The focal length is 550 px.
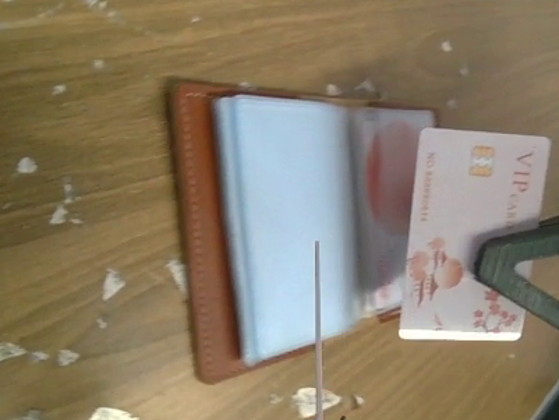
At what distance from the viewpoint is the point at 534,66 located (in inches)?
15.67

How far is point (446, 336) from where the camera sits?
213 millimetres

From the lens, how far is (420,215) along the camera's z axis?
0.208 meters

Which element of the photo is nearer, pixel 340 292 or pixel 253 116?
pixel 253 116

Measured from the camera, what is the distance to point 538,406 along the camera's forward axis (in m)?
0.392

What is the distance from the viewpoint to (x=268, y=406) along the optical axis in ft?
0.696

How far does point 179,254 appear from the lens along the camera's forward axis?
19.0 centimetres

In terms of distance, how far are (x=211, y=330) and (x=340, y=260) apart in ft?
0.219

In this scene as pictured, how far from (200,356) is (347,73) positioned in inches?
5.62

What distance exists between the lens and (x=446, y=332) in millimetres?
213

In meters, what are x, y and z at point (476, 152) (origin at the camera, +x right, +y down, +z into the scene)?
(0.075, -0.022, 0.207)

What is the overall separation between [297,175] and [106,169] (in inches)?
2.86

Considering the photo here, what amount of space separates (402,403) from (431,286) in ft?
0.309

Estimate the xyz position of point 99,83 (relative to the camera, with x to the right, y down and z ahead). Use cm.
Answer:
(-5.4, -3.8, 17.5)

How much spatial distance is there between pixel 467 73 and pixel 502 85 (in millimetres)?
48

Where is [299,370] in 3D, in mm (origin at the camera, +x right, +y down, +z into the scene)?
(8, 67, 224)

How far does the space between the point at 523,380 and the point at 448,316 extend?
0.212m

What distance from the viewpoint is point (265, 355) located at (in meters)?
0.200

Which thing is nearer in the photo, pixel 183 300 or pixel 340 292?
pixel 183 300

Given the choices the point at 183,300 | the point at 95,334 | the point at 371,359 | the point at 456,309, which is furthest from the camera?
the point at 371,359

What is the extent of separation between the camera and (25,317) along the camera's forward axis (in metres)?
0.155

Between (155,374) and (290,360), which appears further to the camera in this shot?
(290,360)

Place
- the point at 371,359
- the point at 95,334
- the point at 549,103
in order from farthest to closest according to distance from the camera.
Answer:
the point at 549,103 → the point at 371,359 → the point at 95,334
